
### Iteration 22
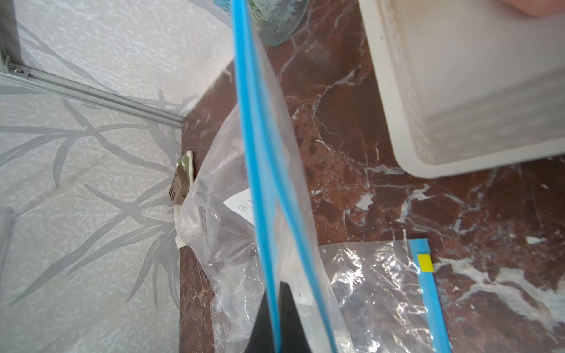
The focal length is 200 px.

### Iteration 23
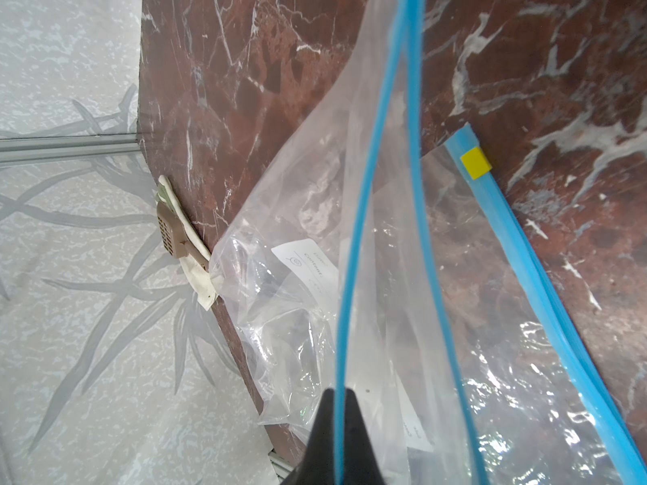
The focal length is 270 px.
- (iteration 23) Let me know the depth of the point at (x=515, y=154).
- 13.3 cm.

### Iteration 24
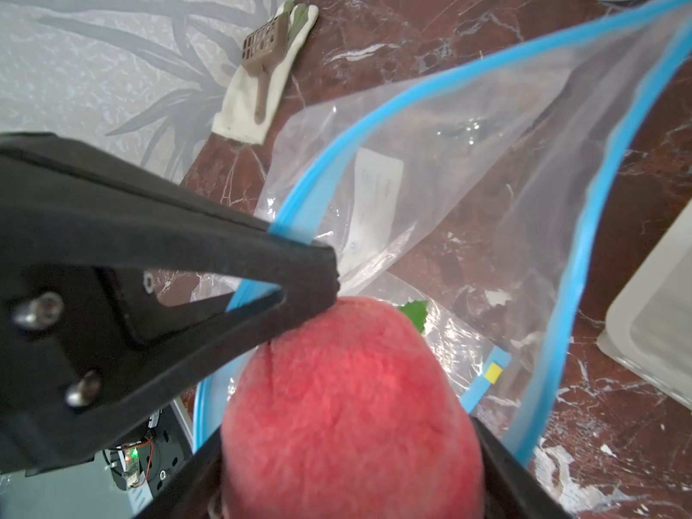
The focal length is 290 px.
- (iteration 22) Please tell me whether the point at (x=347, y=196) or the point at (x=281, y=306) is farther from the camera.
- The point at (x=347, y=196).
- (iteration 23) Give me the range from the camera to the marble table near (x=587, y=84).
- 10.9 cm.
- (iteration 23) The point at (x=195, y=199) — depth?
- 46.6 cm.
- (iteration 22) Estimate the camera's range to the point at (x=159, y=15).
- 40.6 cm.
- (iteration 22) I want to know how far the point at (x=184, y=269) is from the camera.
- 54.0 cm.
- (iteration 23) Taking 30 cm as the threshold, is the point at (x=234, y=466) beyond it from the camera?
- Yep.
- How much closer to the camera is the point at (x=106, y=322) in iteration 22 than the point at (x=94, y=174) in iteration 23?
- 12.4 cm.
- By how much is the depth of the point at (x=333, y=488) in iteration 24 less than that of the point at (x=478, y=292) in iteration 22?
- 9.4 cm.
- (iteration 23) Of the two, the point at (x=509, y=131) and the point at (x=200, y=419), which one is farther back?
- The point at (x=200, y=419).
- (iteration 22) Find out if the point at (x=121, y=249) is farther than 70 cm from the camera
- Nope.
